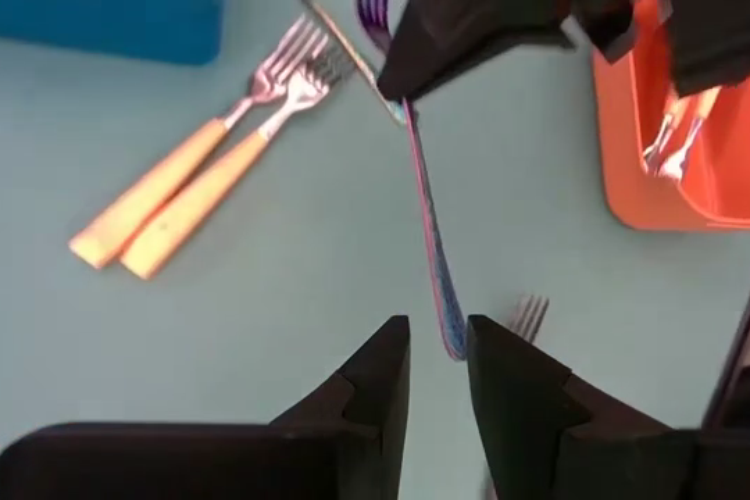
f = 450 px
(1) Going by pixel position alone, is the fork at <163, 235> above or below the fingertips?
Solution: above
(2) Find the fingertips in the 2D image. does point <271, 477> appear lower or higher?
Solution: lower
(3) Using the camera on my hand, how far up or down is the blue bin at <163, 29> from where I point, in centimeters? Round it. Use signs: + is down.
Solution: -9
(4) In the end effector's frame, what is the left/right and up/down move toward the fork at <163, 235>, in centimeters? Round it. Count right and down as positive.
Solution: (-14, 2)
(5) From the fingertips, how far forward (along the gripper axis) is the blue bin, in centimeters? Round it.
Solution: 18
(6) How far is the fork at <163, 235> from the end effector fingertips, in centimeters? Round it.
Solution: 20
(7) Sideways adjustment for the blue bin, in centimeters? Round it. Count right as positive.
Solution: -14
